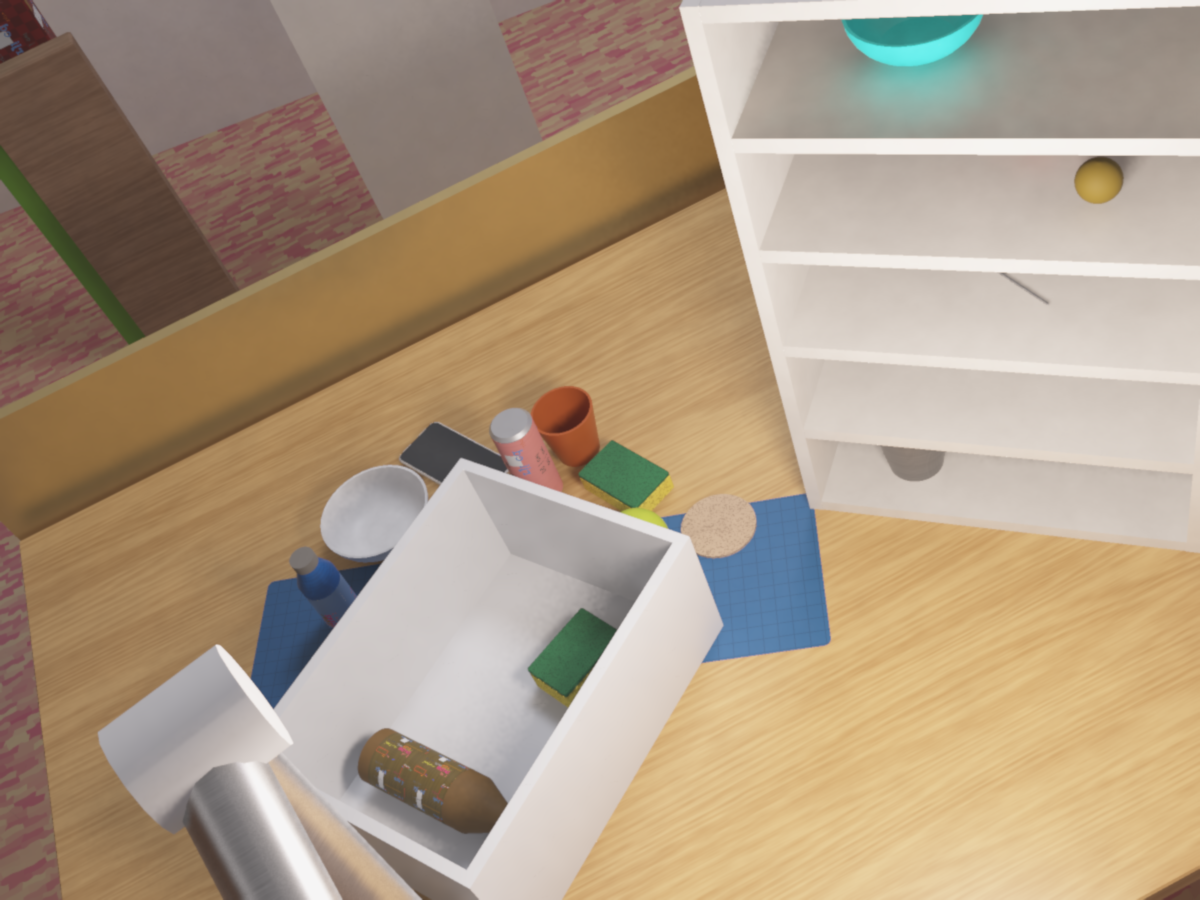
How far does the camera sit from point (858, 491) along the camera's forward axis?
1532 mm

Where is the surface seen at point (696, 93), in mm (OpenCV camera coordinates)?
(132, -488, 1858)

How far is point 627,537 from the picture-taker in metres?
1.412

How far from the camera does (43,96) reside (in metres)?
2.474

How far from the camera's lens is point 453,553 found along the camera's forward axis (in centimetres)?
153.1

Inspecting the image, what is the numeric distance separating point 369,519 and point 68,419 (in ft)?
1.476

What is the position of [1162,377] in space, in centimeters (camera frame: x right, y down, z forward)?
(50.1, -6.5, 120.8)

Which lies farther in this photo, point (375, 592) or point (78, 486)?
point (78, 486)

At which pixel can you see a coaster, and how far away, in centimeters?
(719,525), 156.9 centimeters

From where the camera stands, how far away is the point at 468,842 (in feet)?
4.604

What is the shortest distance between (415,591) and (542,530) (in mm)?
156

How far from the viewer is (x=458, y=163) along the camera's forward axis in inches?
116.17

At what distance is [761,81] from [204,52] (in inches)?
122.93

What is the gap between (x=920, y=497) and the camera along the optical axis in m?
1.504

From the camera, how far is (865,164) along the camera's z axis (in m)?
1.282

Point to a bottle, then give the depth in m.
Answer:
(431,782), 1.389 m

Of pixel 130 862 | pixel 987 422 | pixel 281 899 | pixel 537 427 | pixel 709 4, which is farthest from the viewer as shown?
pixel 537 427

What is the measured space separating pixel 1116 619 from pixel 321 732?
82.3cm

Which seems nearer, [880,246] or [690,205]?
[880,246]
